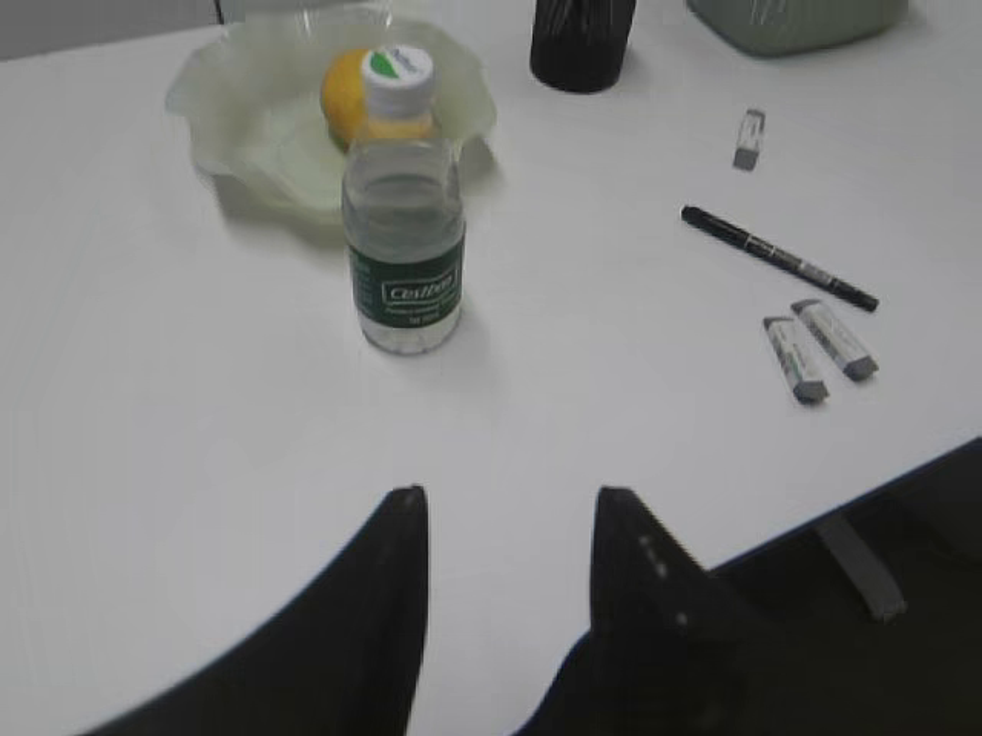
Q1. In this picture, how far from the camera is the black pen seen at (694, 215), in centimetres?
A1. That's 52.2 centimetres.

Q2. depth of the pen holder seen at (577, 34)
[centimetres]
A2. Estimated at 58.1 centimetres.

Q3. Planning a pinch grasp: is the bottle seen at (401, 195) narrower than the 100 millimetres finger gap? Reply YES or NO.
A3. YES

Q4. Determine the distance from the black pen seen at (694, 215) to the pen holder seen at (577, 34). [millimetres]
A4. Looks like 175 millimetres.

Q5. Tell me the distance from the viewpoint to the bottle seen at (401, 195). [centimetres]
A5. About 35.2 centimetres from the camera.

